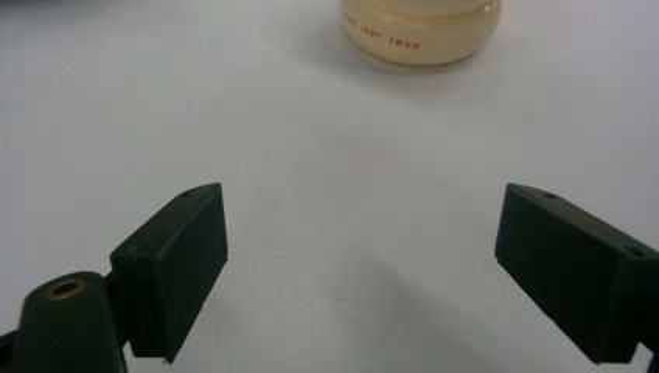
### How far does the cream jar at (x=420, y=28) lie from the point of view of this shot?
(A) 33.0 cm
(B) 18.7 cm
(B)

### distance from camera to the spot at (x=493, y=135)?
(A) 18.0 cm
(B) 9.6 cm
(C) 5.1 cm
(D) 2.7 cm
(A)

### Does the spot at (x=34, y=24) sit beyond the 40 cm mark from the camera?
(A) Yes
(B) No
(B)

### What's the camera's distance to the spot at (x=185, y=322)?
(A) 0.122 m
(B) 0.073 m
(B)

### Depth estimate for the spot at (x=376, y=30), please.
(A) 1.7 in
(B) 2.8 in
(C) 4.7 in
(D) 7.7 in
(D)

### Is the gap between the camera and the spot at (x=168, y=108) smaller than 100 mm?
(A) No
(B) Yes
(A)

